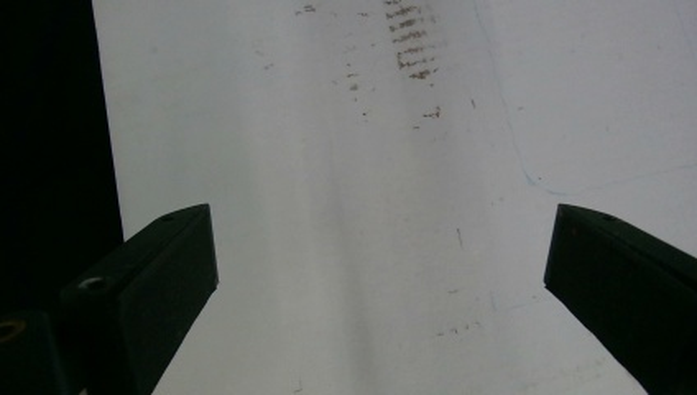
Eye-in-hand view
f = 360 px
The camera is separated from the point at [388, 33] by 28 centimeters.
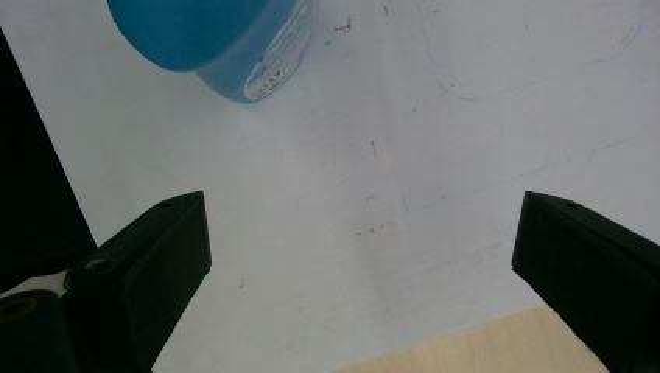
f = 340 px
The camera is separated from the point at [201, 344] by 30 centimeters.
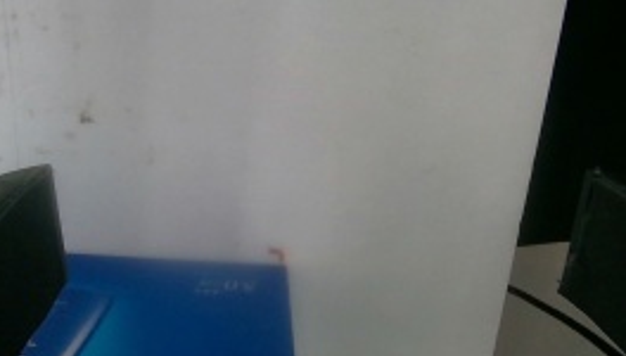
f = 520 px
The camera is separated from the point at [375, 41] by 28 centimeters.
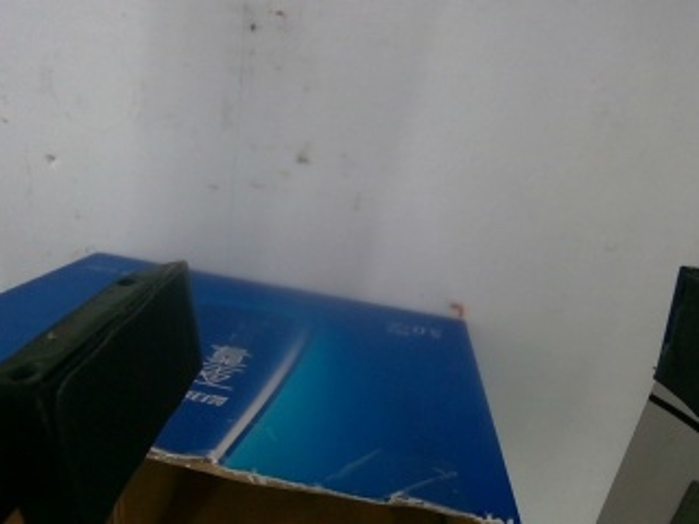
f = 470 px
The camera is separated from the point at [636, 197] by 27 centimeters.
